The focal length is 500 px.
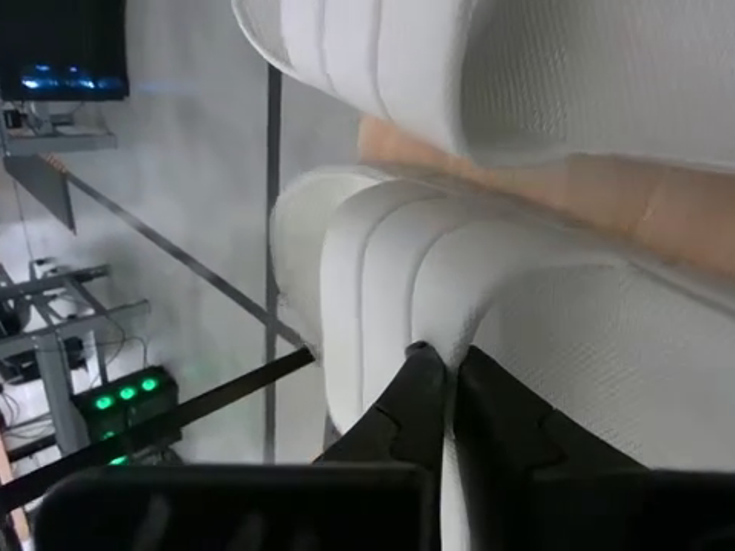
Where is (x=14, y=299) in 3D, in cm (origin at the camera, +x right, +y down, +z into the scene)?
(-208.0, 14.2, 305.9)

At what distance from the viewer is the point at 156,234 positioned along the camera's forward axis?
2589 mm

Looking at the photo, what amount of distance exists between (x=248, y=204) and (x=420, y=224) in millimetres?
1897

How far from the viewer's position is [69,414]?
2.676 meters

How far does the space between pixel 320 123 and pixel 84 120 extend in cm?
166.8

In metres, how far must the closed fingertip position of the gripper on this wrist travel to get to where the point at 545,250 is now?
0.034

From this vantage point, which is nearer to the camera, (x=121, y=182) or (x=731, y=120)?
(x=731, y=120)

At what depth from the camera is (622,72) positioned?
3.82 inches

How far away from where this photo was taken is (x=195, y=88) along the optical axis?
2.009m

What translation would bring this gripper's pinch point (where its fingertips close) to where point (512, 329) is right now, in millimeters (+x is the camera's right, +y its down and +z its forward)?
(16, -8, 5)

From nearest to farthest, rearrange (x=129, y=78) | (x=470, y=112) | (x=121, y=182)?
(x=470, y=112) < (x=129, y=78) < (x=121, y=182)

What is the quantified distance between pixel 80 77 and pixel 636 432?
103.36 inches

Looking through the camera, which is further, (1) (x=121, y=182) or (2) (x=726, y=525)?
(1) (x=121, y=182)

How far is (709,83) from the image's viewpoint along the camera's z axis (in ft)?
0.289

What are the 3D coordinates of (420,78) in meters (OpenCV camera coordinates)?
(0.011, -0.041, 0.103)

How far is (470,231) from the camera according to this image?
11.5 centimetres

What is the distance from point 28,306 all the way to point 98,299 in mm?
387

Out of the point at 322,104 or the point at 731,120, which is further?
the point at 322,104

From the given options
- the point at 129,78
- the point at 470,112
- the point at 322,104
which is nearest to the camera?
the point at 470,112

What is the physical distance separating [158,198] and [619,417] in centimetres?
262.4

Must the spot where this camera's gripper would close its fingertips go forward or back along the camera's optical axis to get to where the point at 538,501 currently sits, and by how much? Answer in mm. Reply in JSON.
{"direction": "back", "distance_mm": 54}

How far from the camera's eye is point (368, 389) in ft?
0.440

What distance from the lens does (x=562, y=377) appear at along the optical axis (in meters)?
0.117

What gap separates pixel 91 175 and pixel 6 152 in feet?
2.225

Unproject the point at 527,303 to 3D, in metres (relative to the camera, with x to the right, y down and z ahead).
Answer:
(0.037, 0.007, 0.111)

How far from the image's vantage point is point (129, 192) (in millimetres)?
2696

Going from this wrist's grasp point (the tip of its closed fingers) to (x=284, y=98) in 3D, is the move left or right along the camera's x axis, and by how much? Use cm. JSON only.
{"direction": "left", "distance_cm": 28.8}
